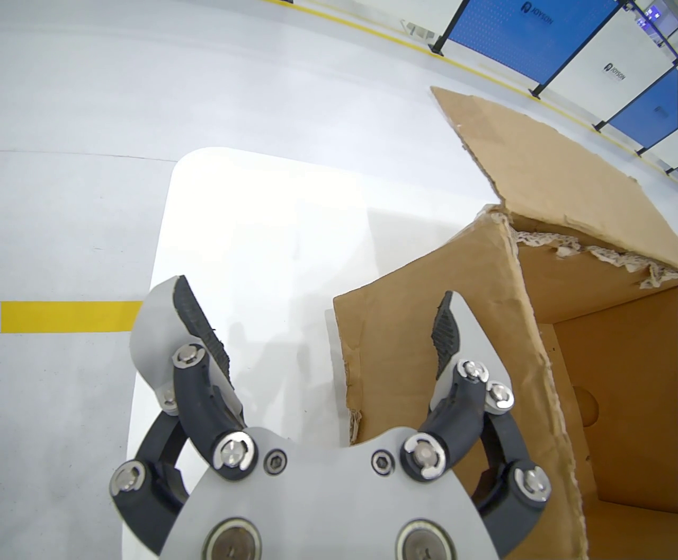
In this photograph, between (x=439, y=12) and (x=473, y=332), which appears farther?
(x=439, y=12)

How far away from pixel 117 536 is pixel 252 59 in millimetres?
2130

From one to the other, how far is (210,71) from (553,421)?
71.28 inches

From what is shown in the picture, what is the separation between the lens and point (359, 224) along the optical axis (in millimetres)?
298

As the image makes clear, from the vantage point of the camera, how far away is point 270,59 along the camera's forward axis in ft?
4.77

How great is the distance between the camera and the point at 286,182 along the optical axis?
286 mm

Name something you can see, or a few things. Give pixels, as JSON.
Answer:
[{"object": "box", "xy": [438, 290]}]

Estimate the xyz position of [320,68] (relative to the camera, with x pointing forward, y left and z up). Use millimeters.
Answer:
(1564, 58, 1385)

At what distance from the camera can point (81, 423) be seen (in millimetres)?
627

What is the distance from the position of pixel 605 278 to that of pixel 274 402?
282 millimetres

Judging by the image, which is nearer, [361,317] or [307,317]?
[361,317]

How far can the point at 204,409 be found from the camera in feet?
0.23

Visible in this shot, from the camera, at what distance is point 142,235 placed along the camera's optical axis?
867 millimetres

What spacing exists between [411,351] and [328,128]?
4.955 feet

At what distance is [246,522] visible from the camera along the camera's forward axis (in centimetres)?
4.9

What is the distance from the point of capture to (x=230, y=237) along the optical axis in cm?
23.9

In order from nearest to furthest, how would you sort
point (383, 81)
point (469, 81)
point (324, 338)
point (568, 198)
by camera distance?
point (568, 198)
point (324, 338)
point (383, 81)
point (469, 81)

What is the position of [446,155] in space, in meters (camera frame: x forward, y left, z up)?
(1.619, -0.763, 0.843)
